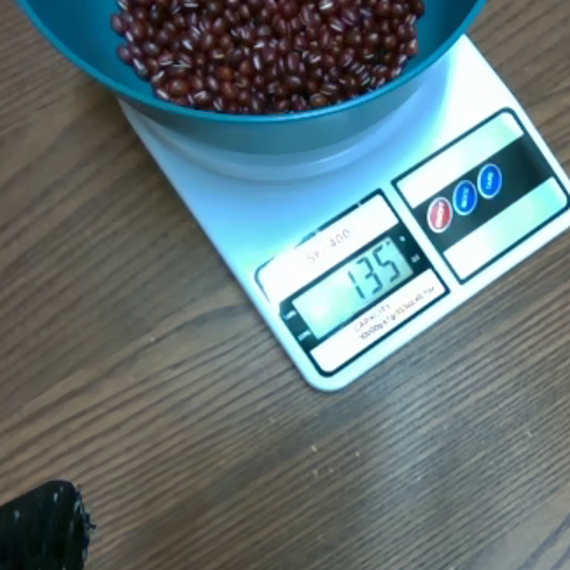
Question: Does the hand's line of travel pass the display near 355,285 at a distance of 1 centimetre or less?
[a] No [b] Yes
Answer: [a]

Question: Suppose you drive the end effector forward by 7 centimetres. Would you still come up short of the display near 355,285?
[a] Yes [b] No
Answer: [a]

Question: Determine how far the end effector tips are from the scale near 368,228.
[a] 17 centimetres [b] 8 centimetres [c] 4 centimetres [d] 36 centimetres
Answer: [a]

